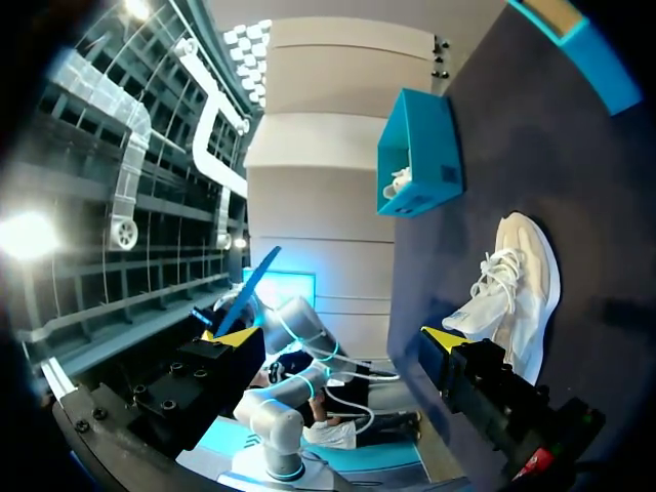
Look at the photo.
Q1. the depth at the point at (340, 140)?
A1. 1.79 m.

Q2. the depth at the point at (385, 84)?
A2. 1.68 m.

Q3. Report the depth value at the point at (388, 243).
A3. 2.13 m.

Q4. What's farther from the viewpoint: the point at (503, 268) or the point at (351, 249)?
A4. The point at (351, 249).

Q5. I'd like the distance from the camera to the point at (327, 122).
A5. 1.87 m.

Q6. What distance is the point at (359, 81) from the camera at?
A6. 1.66 m.

